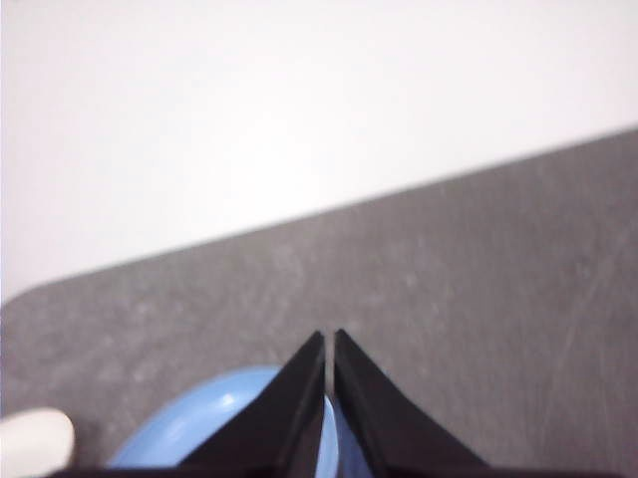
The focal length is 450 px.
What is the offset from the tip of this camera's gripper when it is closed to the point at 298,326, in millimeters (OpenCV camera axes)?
(-33, 69, 375)

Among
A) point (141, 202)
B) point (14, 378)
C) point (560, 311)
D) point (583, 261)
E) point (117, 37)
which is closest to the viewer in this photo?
point (560, 311)

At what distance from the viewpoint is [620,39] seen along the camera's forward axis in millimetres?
606

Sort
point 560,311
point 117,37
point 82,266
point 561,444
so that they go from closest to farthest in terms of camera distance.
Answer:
point 561,444
point 560,311
point 117,37
point 82,266

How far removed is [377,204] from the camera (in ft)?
2.43

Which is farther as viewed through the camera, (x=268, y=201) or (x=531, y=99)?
(x=268, y=201)

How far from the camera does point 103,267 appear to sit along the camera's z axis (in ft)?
2.89

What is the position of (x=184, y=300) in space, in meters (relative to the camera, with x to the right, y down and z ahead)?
(-0.207, 0.091, 0.656)

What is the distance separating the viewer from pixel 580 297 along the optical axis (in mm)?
396

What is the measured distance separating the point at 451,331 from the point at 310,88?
43.0 centimetres

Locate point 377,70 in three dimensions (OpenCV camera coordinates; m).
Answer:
(0.073, -0.244, 0.654)

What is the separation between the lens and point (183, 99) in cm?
70.0

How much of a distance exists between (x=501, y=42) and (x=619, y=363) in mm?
469

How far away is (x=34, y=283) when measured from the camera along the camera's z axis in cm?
91.2

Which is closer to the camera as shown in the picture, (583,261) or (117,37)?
(583,261)

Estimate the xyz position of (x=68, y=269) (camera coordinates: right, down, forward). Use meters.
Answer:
(-0.507, 0.062, 0.886)

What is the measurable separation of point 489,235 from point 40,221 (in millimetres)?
784

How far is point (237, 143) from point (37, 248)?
0.47 metres

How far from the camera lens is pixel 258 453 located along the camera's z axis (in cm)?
6.9

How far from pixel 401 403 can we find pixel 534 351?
0.32 meters

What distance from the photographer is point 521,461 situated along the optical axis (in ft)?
0.93

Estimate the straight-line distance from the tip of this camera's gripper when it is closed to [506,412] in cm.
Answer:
25.0

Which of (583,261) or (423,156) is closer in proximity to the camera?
(583,261)

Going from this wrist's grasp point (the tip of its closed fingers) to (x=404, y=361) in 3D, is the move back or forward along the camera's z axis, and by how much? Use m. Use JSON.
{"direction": "forward", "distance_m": 0.271}

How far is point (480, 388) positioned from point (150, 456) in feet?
0.91

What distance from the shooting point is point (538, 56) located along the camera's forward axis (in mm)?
626

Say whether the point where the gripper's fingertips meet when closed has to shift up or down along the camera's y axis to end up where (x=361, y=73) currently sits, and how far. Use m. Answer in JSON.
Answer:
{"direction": "up", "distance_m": 0.270}
